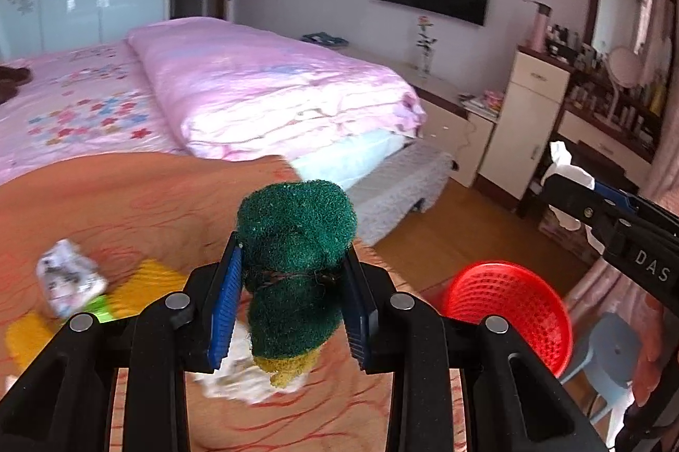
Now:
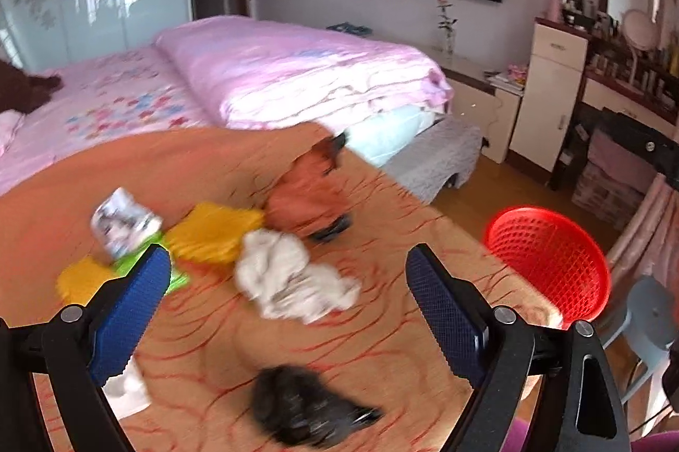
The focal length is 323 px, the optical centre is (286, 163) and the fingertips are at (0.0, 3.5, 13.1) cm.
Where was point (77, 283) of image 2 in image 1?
[22, 341]
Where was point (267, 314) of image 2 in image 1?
[210, 394]
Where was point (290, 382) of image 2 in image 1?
out of view
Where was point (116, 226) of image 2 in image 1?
[60, 282]
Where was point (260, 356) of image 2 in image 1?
[203, 432]
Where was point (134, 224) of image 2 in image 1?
[79, 283]
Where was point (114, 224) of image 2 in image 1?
[59, 280]
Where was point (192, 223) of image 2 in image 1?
[137, 288]
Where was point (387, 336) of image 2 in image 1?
[334, 418]
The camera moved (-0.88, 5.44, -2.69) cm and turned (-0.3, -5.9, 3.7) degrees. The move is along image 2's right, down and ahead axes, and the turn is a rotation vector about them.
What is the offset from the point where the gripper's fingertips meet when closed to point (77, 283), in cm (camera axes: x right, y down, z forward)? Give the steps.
Match in image 1: (22, 341)
Lens distortion: too large to triangulate
Estimated depth ≈ 20.4 cm
Right of the camera ≈ -16.7 cm
Down from the camera ≈ 9.5 cm
Offset = (right, down, depth) - fingertips = (-16.7, 9.5, 20.4) - (0.0, 3.5, 13.1) = (-16.7, 6.0, 7.3) cm
Between the fingers? no
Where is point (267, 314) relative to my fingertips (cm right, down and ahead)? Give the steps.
Match in image 1: (210, 394)
Lens distortion: too large to triangulate
Estimated depth ≈ 20.5 cm
Right of the camera ≈ -1.3 cm
Down from the camera ≈ 10.4 cm
Offset = (right, down, depth) - fingertips = (-1.3, 10.4, 20.5) - (0.0, 3.5, 13.1) = (-1.3, 6.9, 7.4) cm
Between the fingers? no
